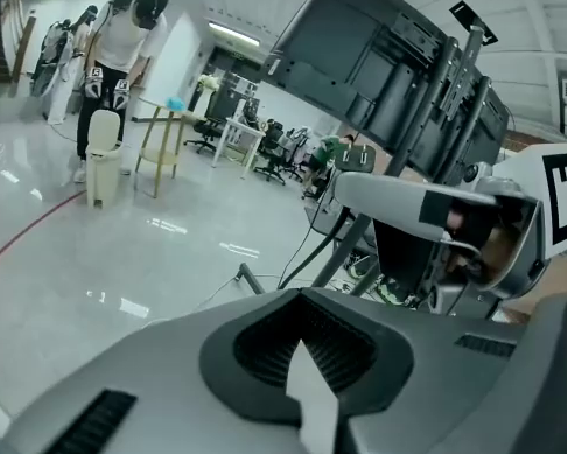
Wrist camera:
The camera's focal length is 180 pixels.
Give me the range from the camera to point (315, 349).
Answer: About 0.09 m.
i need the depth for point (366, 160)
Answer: About 0.10 m.
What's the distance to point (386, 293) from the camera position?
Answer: About 1.49 m.
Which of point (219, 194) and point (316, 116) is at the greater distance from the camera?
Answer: Point (316, 116).
